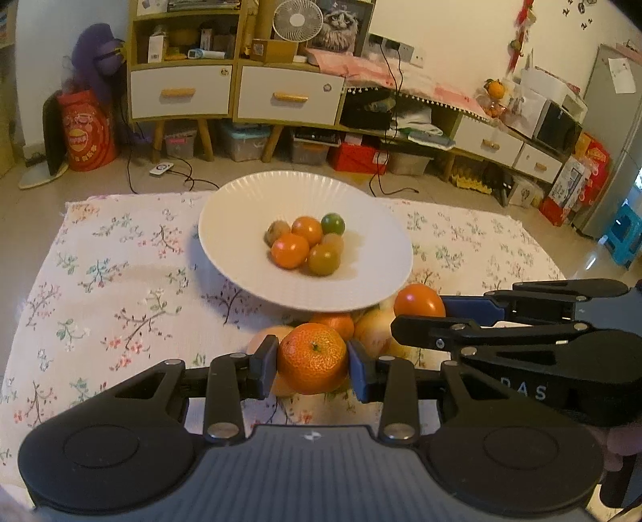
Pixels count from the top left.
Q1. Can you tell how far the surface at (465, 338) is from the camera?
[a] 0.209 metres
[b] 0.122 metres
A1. b

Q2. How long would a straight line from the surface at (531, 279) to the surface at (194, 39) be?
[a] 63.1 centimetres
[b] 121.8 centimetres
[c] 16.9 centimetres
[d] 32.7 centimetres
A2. b

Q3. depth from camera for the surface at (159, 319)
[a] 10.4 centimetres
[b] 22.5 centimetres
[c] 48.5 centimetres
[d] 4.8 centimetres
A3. b

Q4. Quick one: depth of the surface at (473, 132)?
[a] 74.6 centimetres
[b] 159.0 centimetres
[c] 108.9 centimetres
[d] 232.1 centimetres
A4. c

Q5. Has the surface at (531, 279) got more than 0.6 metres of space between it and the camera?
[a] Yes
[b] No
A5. b

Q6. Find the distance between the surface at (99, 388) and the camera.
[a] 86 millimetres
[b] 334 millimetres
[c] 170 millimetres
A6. c

